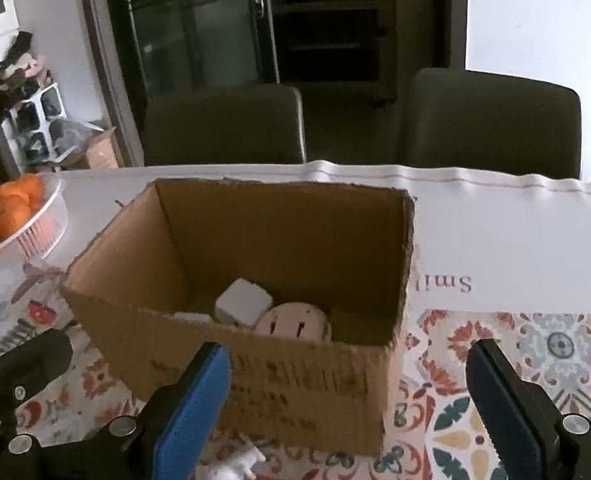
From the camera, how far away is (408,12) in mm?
1300

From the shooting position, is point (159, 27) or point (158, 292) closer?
point (158, 292)

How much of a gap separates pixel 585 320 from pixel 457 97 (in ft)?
1.707

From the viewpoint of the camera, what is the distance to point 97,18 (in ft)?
4.562

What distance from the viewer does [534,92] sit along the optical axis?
62.4cm

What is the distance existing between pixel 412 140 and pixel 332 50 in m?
0.970

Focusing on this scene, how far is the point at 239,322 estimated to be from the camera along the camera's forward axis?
34.8 centimetres

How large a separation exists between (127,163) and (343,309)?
1.780 meters

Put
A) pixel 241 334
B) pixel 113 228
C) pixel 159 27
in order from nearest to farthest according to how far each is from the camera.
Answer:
1. pixel 241 334
2. pixel 113 228
3. pixel 159 27

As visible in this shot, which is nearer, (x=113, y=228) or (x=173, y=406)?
(x=173, y=406)

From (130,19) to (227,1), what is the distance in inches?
19.30

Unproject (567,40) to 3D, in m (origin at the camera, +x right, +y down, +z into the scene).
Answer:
(0.921, -0.715, 0.986)

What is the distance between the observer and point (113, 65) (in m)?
1.563

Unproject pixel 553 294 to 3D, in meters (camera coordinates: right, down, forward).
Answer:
(0.280, 0.060, 0.357)

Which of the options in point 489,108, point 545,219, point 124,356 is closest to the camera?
point 124,356

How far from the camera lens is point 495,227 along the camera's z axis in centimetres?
45.9

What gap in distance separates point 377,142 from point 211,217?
4.859 feet

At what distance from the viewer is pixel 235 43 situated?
1.454 m

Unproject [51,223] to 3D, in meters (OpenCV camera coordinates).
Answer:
(-0.403, -0.028, 0.551)

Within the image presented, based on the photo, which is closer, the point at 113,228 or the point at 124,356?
the point at 124,356

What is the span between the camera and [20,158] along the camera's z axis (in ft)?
5.582

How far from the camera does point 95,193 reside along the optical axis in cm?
69.0

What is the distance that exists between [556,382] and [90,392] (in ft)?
1.497
